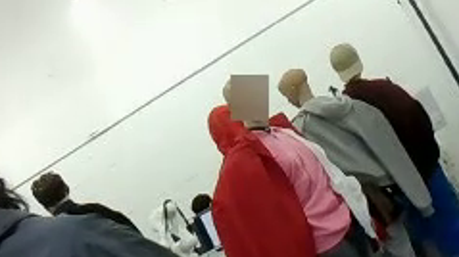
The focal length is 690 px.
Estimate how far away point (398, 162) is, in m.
3.363
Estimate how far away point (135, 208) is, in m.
7.009
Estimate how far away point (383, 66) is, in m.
6.172
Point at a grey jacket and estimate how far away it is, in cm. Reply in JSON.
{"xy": [352, 129], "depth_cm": 338.7}
